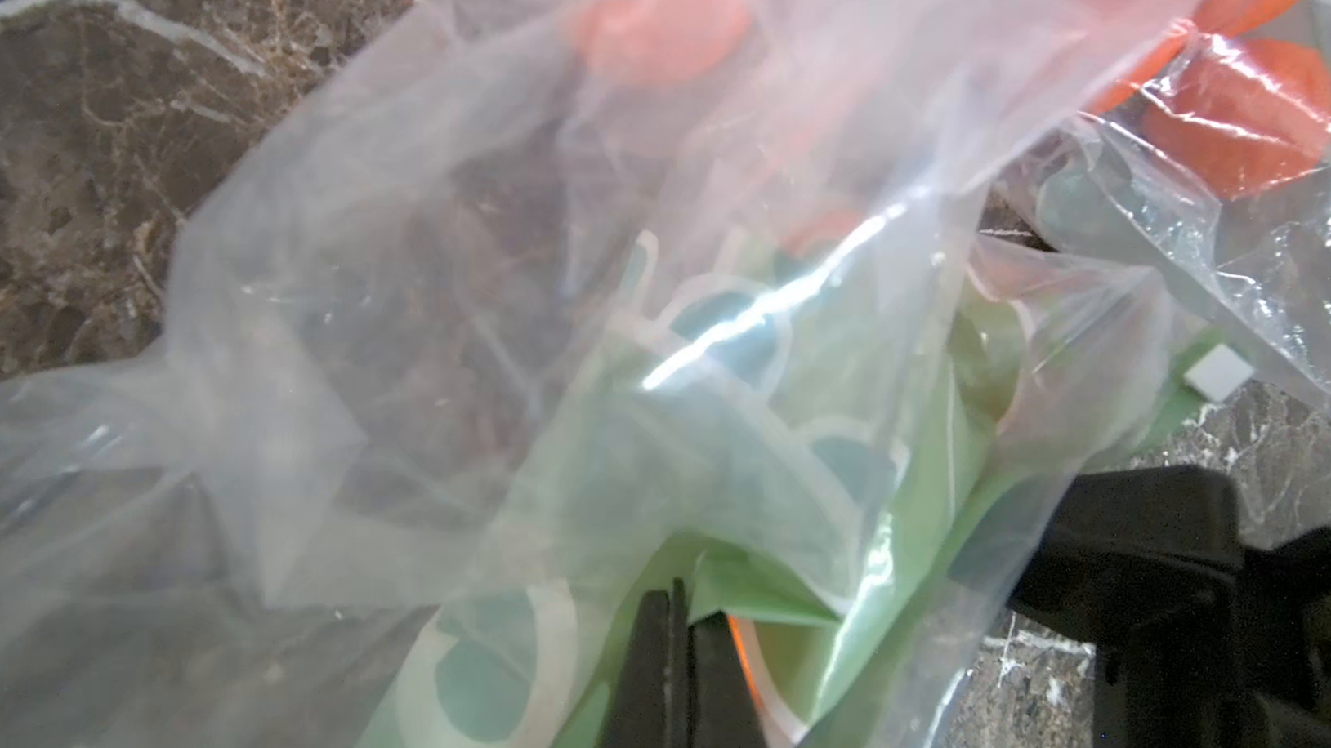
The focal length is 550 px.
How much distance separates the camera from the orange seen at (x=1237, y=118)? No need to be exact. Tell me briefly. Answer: The camera sees the orange seen at (x=1237, y=118) at a depth of 19 centimeters.
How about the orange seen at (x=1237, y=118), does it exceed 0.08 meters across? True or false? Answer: false
